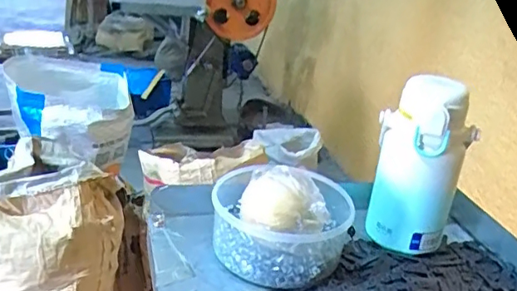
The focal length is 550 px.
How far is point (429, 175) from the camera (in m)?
0.59
